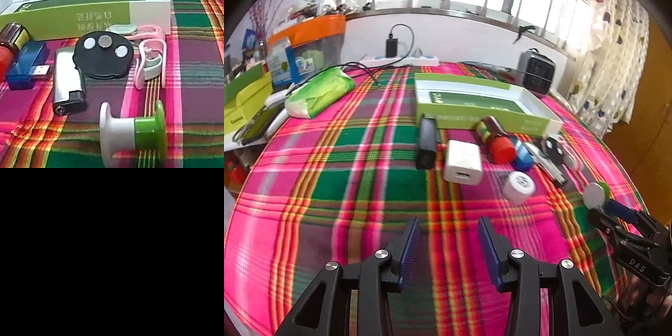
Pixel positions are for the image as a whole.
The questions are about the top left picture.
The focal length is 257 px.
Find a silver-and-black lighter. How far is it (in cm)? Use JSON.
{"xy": [67, 86], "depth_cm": 17.3}
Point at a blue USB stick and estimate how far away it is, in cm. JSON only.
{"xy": [28, 64], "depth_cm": 19.1}
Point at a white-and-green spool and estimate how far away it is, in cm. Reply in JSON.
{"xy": [132, 132], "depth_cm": 12.1}
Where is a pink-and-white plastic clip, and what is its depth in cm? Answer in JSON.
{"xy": [150, 60], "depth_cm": 18.5}
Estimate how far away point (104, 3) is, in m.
0.214
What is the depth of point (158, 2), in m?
0.211
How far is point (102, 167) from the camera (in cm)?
13.5
